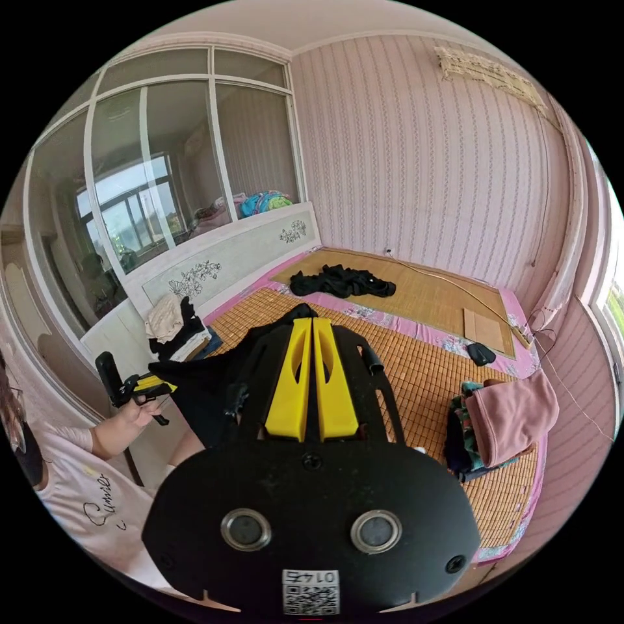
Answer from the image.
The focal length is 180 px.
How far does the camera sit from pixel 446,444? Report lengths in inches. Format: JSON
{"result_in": 19.4}

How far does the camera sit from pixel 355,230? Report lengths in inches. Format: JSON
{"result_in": 76.1}

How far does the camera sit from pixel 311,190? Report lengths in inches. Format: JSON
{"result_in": 75.1}

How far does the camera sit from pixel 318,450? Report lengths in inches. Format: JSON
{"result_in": 1.9}

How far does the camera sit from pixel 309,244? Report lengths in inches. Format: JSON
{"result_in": 83.1}

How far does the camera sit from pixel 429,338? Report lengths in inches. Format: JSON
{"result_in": 36.4}

